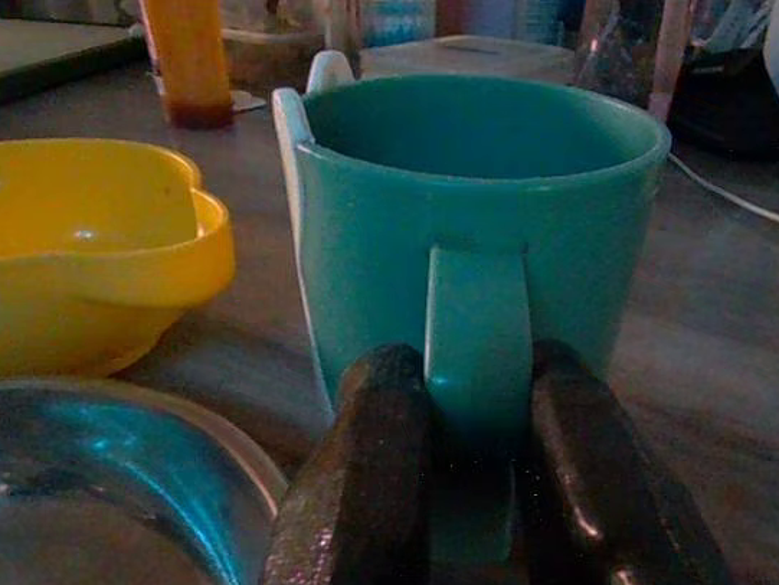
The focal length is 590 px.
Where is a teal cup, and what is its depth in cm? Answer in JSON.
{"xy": [471, 209], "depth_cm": 9.0}
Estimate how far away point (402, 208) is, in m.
0.093
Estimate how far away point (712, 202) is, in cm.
33.7
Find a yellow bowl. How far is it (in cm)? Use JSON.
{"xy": [107, 238], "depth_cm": 21.6}
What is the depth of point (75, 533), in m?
0.131
